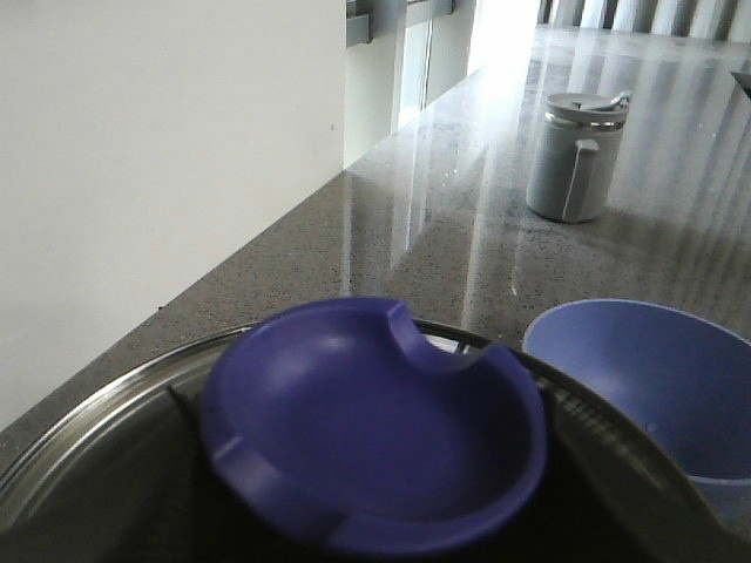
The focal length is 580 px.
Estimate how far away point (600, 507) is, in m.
0.089
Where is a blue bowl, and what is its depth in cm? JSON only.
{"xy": [371, 440], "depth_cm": 10.8}
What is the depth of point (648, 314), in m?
0.383
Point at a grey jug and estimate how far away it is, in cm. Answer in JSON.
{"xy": [580, 141], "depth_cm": 58.5}
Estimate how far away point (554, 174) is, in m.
0.613
